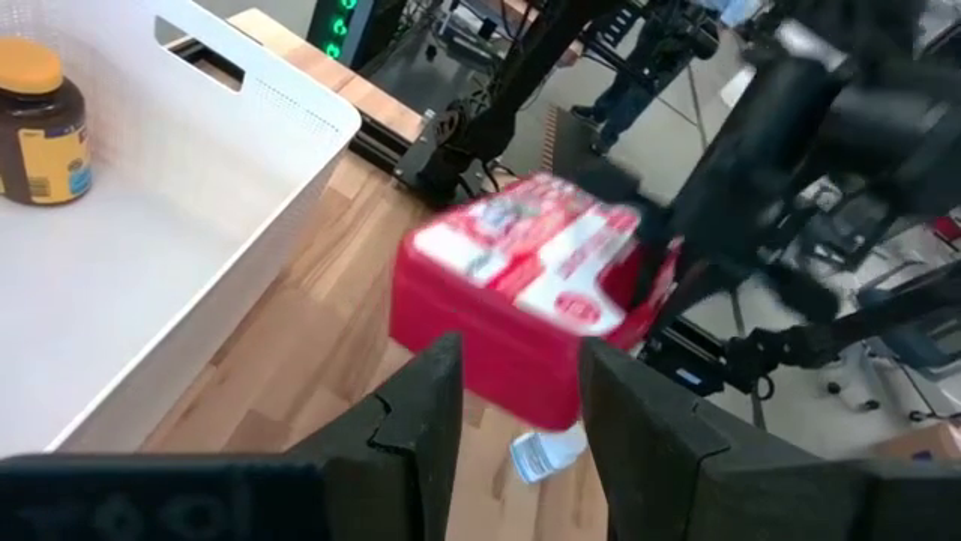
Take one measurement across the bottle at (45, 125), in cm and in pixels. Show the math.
Physical size ≈ 13.6 cm
Endpoints: (45, 47), (45, 205)
Size in pixels = 205 − 47 = 158 px
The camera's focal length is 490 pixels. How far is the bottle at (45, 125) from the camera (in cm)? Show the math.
Depth = focal length × physical size ÷ size in pixels = 490 × 13.6 ÷ 158 = 42.2 cm
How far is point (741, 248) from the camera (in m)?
0.32
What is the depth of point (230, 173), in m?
0.46
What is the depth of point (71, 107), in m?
0.39
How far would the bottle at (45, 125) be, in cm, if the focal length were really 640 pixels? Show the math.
Depth = focal length × physical size ÷ size in pixels = 640 × 13.6 ÷ 158 = 55.1 cm
